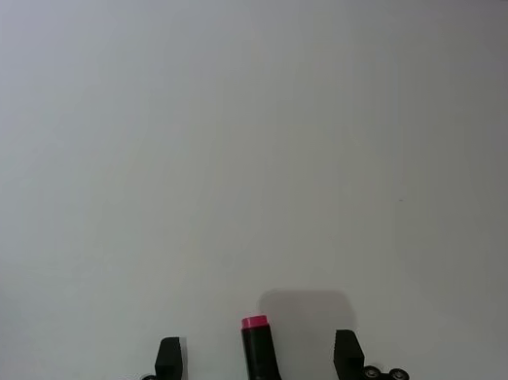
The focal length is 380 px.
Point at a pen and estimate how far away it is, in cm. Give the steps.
Location: (262, 367)
Opposite edges: (247, 373), (278, 369)
Span in pixels = sqrt((278 - 247)^2 + (373 - 369)^2) = 31 px
Real span ≈ 1.5 cm
Depth = focal length * real span / span in pixels = 380 * 1.5 / 31 = 18.4 cm
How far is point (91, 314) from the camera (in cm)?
19.3
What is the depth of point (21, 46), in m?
0.251
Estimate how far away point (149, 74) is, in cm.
25.4
